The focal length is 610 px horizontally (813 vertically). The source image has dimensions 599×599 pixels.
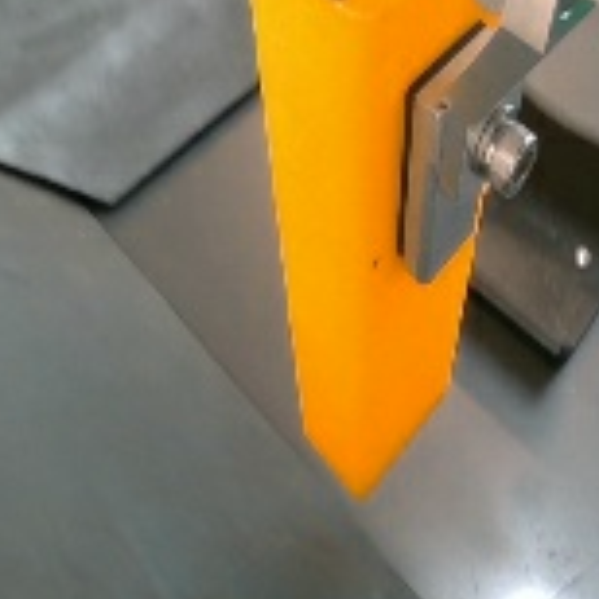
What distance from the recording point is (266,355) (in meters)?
0.379

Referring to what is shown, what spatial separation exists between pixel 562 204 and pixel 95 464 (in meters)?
0.309

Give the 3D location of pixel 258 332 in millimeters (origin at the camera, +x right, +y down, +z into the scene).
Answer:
(-25, 16, 388)

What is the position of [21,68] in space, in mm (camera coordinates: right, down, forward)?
(-192, -120, 434)

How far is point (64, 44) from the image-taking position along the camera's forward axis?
1.461ft

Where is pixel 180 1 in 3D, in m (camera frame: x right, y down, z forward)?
(-0.091, -0.173, 0.478)

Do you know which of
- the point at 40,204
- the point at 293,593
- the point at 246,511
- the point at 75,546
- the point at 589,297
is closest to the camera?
the point at 75,546

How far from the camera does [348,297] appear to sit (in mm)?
152

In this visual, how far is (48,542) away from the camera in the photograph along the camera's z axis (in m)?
0.215

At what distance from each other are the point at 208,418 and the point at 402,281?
0.183m

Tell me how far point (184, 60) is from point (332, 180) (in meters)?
0.376

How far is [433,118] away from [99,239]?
1.126ft

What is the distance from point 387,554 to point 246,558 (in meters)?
0.090

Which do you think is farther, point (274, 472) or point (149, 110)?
point (149, 110)

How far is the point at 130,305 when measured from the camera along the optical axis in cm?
36.9

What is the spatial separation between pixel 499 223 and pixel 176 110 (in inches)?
9.79

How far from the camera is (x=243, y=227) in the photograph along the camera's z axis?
1.417 feet

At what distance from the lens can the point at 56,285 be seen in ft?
1.133

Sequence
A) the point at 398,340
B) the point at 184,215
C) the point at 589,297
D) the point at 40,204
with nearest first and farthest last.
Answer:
the point at 398,340 < the point at 589,297 < the point at 40,204 < the point at 184,215

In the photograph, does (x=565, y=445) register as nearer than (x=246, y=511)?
No

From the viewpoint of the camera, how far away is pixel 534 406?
0.339m

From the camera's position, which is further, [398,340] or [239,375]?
[239,375]

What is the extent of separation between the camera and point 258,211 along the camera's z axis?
1.434ft
